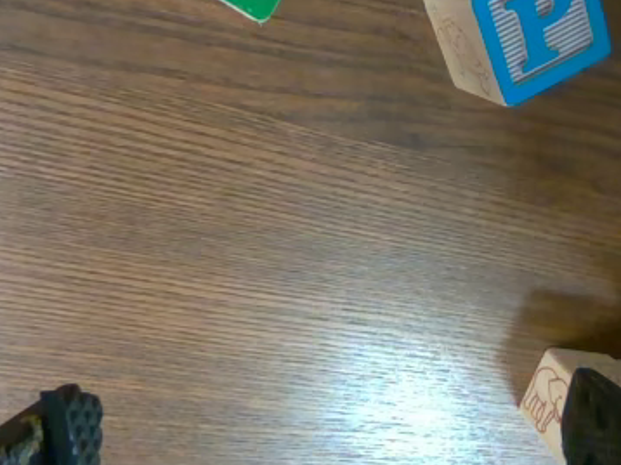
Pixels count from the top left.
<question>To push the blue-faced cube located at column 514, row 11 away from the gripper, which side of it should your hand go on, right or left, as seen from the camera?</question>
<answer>left</answer>
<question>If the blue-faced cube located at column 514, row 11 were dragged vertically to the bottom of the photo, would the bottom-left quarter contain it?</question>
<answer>no</answer>
